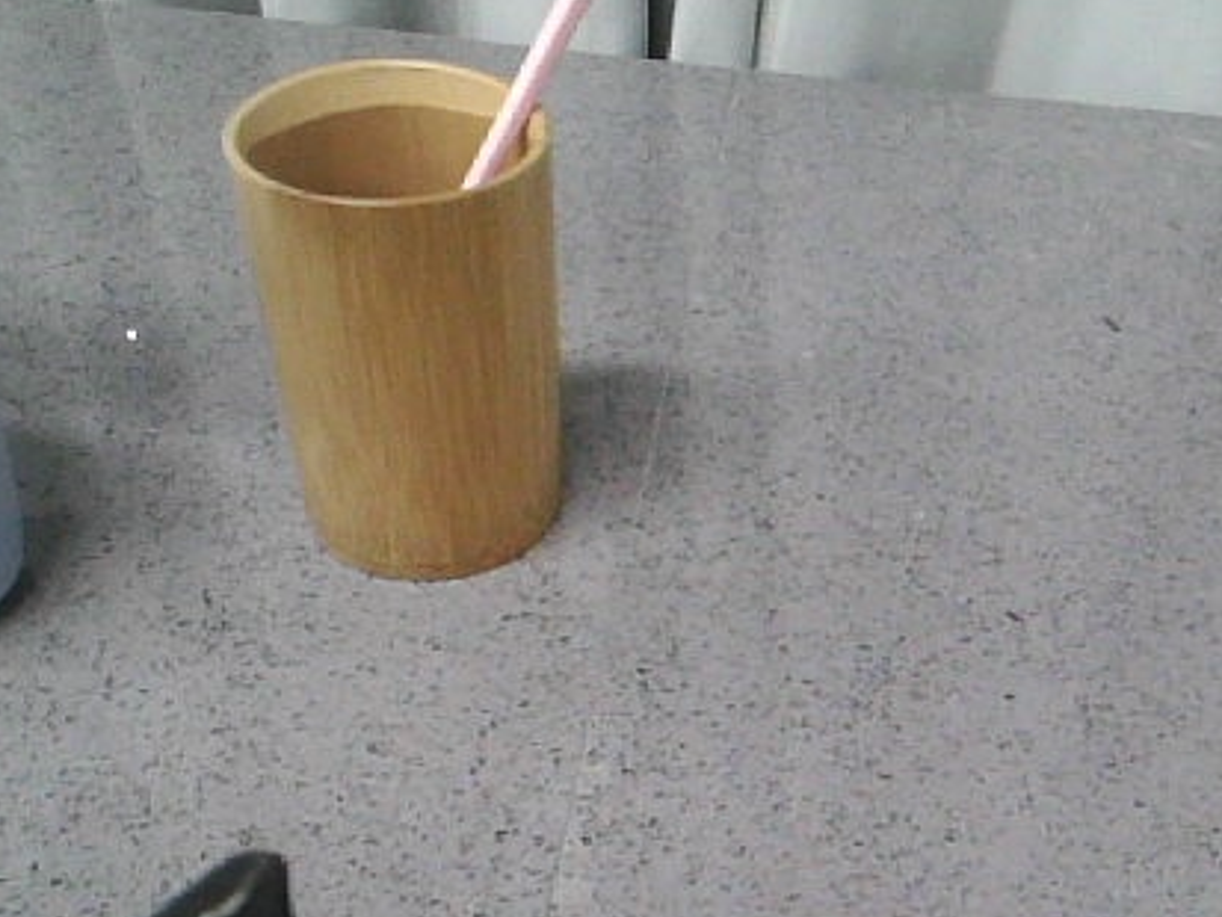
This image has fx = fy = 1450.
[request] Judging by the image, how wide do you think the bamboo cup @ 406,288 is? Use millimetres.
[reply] 77 millimetres
